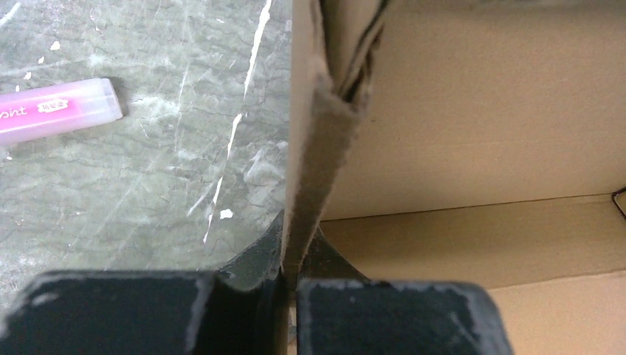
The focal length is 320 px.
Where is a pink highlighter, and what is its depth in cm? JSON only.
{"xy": [59, 109], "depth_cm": 15.7}
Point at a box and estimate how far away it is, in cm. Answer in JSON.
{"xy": [466, 196], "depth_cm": 21.5}
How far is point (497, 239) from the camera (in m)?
0.221
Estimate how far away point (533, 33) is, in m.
0.117
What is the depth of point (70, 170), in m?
0.172
